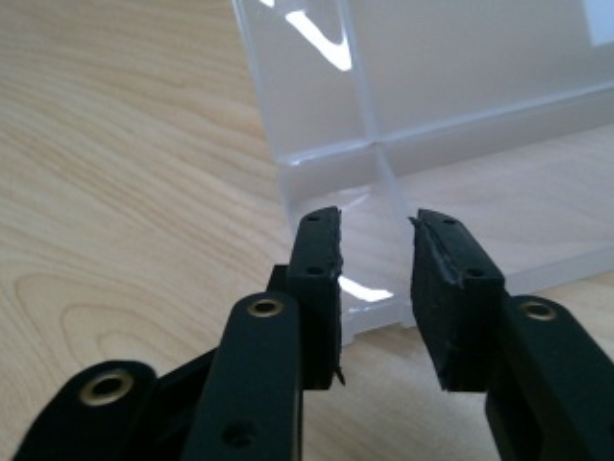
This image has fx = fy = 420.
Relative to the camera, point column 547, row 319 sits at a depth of 65 mm.
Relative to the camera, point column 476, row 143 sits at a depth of 177 mm.
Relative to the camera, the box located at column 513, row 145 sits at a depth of 179 mm.
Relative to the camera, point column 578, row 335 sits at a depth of 61 mm.
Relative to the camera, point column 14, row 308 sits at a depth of 170 mm.
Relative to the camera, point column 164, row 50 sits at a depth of 262 mm.
